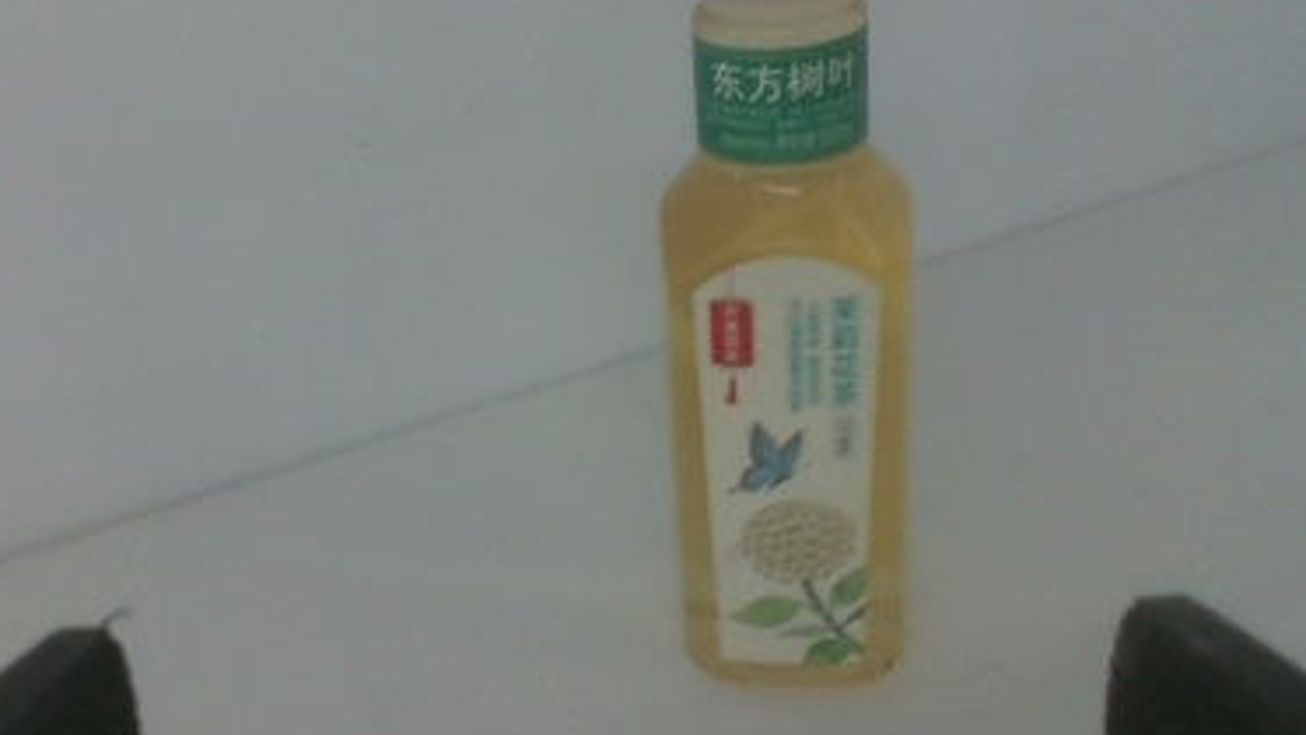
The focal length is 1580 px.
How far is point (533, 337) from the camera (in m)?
0.577
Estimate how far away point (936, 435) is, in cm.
53.0
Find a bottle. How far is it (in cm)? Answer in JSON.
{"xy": [789, 250], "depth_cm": 36.9}
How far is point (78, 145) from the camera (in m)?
0.475
